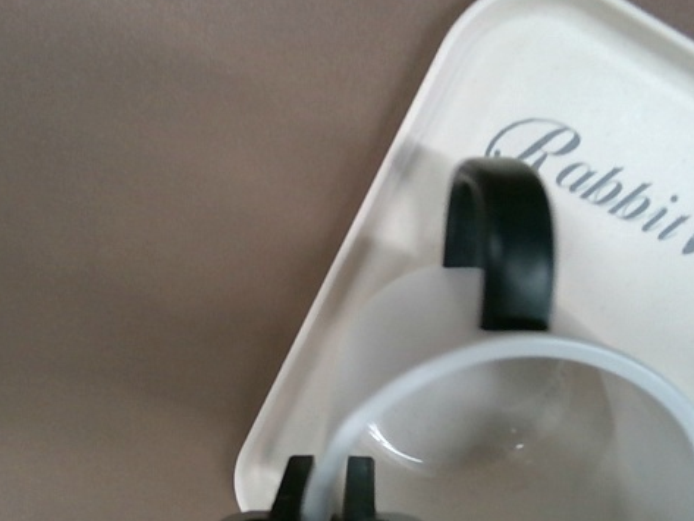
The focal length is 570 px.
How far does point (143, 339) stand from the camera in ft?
0.681

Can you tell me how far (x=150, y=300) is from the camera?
0.204 m

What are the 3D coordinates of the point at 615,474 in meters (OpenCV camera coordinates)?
(0.077, 0.061, 0.157)

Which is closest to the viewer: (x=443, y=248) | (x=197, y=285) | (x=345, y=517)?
(x=345, y=517)

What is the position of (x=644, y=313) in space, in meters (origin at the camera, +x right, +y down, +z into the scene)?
(0.106, 0.019, 0.198)

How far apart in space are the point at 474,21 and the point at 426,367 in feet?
0.357

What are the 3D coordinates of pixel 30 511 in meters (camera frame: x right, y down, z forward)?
(-0.128, 0.102, 0.226)

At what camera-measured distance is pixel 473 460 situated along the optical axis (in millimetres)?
197

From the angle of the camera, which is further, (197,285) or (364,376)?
(197,285)

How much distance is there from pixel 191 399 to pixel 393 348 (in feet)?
0.353

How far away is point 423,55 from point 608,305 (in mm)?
107

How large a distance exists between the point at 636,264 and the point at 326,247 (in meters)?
0.108

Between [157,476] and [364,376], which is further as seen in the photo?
[157,476]

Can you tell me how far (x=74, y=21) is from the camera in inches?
7.20

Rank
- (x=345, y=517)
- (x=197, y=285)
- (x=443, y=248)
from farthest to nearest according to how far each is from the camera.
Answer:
(x=197, y=285) > (x=443, y=248) > (x=345, y=517)

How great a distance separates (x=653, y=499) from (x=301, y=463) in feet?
0.306

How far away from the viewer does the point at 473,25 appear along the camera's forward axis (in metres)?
0.172

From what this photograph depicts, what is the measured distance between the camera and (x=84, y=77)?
0.187m

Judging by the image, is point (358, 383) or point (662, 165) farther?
point (662, 165)

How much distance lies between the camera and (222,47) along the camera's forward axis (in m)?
0.184

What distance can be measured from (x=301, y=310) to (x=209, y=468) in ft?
0.250

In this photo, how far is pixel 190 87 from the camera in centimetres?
18.7

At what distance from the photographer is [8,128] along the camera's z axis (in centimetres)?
19.1
